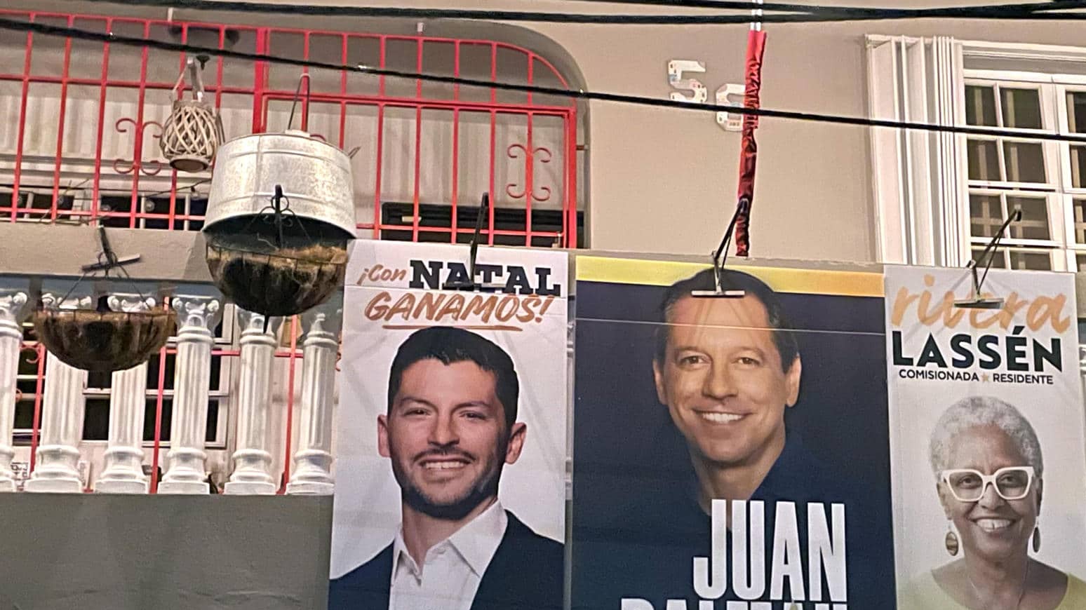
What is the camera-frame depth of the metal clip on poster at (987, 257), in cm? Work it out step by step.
Edges: (1015, 209), (993, 310)
Actual size parallel to the image plane ≈ 34.6 cm
Apparent size = sqrt((1015 - 993)^2 + (310 - 209)^2) = 103 px
Focal length ≈ 1640 px
Distance = focal length * actual size / apparent size = 1640 * 34.6 / 103 = 550.9 cm
